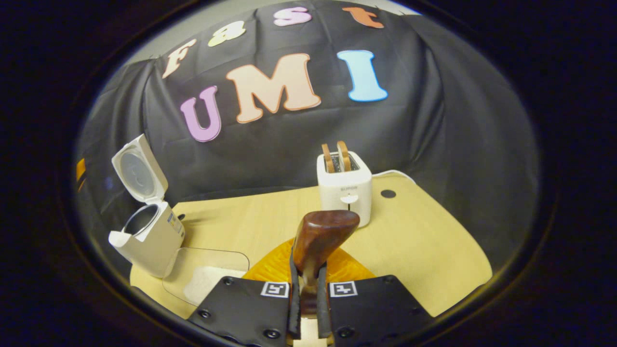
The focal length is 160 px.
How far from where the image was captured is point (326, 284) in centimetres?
7.1

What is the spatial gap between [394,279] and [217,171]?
846 millimetres

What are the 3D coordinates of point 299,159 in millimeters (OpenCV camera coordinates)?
(-37, -84, 674)

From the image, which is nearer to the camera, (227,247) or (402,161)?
(227,247)

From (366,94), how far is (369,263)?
25.48 inches

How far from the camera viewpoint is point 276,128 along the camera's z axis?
2.015 feet

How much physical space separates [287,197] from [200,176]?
21.93 inches

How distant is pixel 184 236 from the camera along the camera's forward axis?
395 mm

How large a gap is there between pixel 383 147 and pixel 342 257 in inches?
24.11

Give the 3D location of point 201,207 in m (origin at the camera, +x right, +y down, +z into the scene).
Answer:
(-0.495, 0.163, 0.582)

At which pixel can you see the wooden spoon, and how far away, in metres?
[321, 235], 0.077 metres

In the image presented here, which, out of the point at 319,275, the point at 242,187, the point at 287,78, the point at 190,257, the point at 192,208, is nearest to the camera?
the point at 319,275

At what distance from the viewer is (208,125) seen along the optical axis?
0.607 metres

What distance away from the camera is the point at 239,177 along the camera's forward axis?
73.0 centimetres

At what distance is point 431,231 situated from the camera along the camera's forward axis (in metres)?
0.283

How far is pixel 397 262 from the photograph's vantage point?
9.56 inches

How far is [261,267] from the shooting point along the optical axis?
0.089 m
